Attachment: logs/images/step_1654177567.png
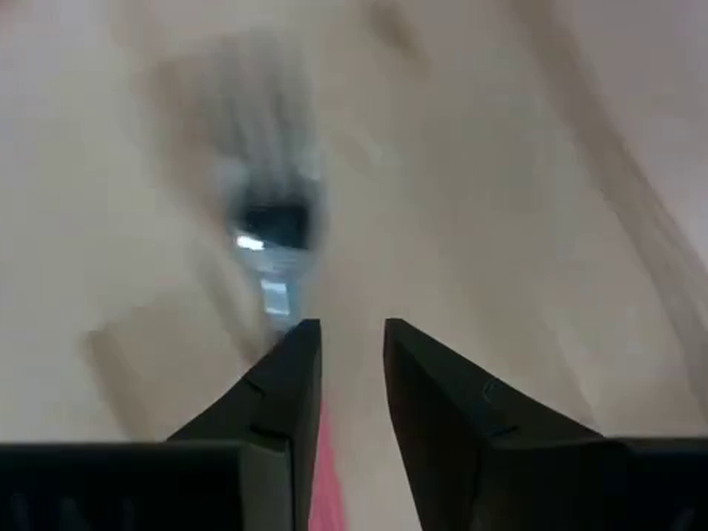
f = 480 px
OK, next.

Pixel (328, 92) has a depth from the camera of 14.3 cm.
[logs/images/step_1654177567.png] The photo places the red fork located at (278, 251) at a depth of 14.2 cm.
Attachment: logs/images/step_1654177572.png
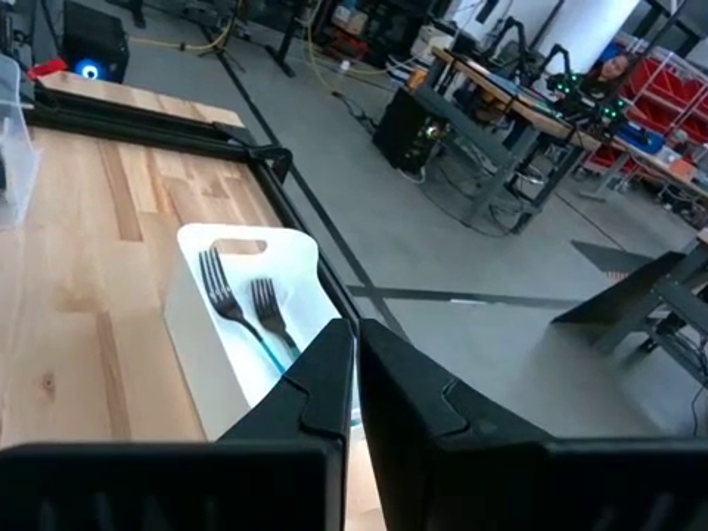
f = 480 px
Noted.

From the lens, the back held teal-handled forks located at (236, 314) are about 41.3 cm away.
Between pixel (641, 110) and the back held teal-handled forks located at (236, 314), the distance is 624.1 cm.
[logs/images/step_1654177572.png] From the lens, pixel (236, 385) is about 29.2 cm away.
